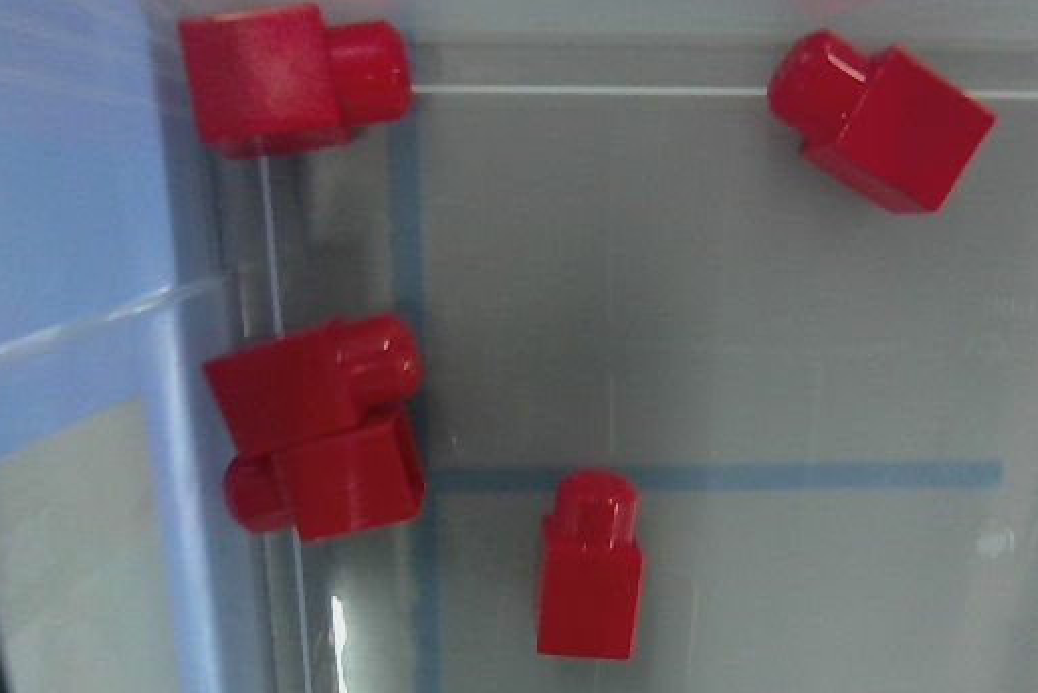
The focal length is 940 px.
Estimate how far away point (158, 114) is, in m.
0.26
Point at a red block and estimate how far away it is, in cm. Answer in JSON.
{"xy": [881, 122], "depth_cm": 26.4}
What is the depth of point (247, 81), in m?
0.25
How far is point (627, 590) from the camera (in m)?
0.29
